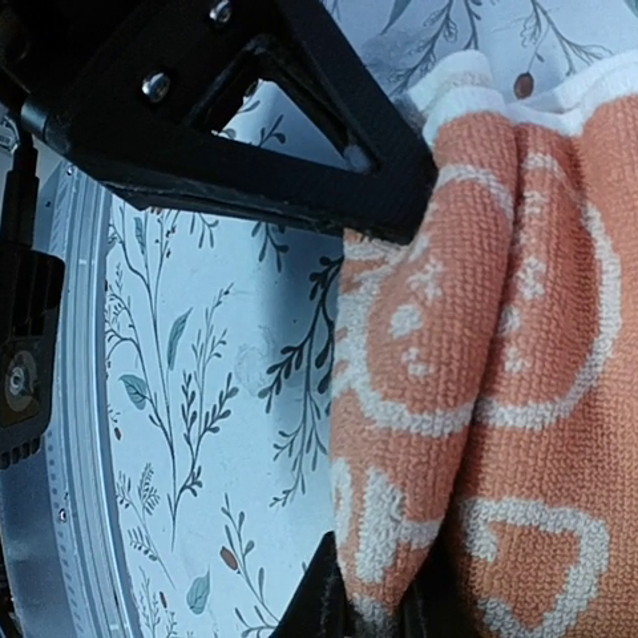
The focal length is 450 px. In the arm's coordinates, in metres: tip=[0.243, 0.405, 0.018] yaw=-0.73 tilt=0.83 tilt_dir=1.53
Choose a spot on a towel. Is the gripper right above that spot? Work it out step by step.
Towel: at (561, 375)
Spot straight below the gripper: (406, 530)
Offset right in the image ≈ 0.043 m
Offset up in the image ≈ 0.037 m
Image right, in the arm's axes = (cos(yaw), sin(yaw)) = (cos(-0.73), sin(-0.73)) = (0.745, -0.667)
Image up, in the arm's axes = (-sin(yaw), cos(yaw)) = (0.667, 0.745)
Move = offset right × image right + offset up × image up = 0.043 × (0.745, -0.667) + 0.037 × (0.667, 0.745) = (0.057, -0.001) m
Target = tip + move = (0.243, 0.405) + (0.057, -0.001) = (0.300, 0.404) m
Distance to move = √(0.057² + (-0.001)²) = 0.057 m
Lined up (within 0.02 m)? 0.057 ≥ 0.02, so no
